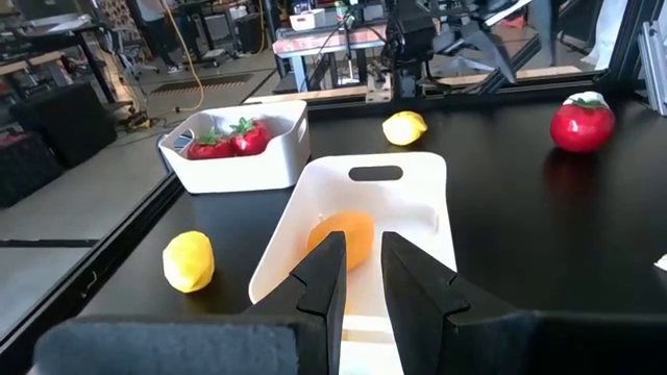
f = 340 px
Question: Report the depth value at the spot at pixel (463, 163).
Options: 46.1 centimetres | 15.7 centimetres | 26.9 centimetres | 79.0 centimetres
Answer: 46.1 centimetres

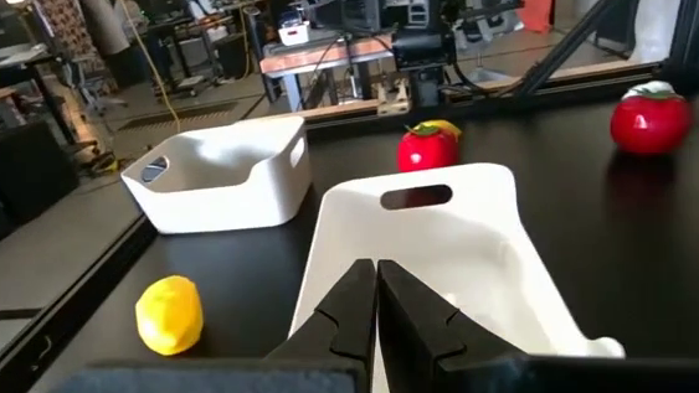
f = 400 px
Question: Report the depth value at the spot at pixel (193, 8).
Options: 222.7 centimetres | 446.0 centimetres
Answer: 446.0 centimetres

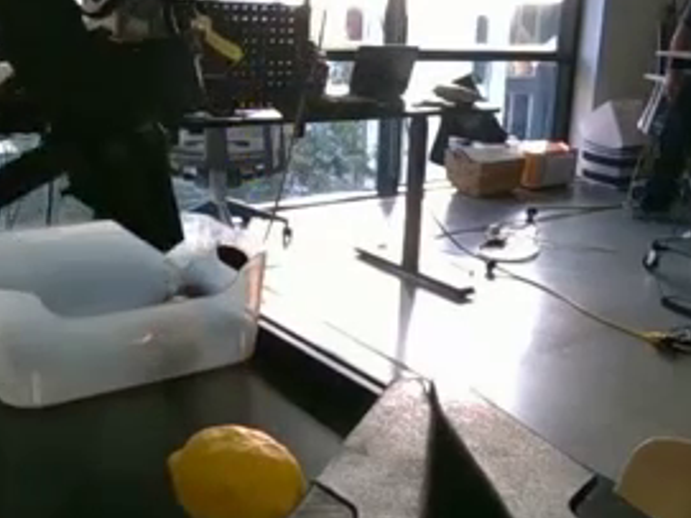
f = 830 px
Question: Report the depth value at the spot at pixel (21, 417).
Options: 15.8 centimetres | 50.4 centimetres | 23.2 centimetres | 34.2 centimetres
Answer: 50.4 centimetres

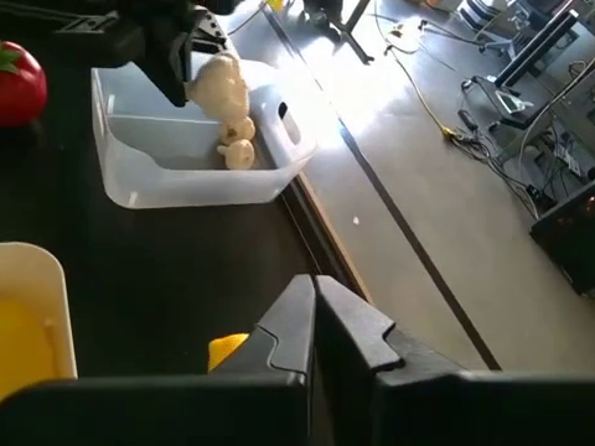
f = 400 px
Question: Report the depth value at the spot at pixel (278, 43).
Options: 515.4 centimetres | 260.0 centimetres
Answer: 260.0 centimetres

